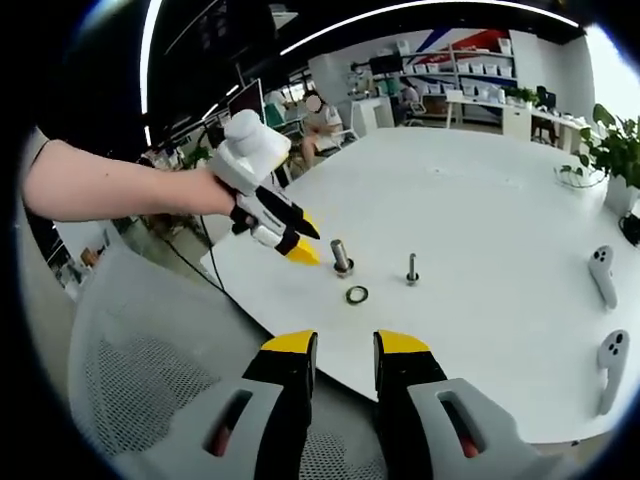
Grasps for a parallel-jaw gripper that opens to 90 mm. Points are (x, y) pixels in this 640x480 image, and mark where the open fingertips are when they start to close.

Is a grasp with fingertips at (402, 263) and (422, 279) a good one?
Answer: Yes

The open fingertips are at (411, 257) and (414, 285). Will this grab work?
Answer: Yes

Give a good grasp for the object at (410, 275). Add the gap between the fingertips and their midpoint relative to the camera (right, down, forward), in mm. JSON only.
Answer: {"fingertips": [[399, 272], [425, 267]], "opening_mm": 39, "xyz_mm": [109, 44, 294]}

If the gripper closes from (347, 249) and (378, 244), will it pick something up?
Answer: No

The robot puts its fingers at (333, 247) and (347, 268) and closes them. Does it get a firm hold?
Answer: Yes

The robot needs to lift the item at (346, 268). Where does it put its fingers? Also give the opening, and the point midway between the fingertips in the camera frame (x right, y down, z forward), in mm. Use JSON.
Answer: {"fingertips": [[329, 260], [352, 253]], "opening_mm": 39, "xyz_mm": [5, 28, 341]}

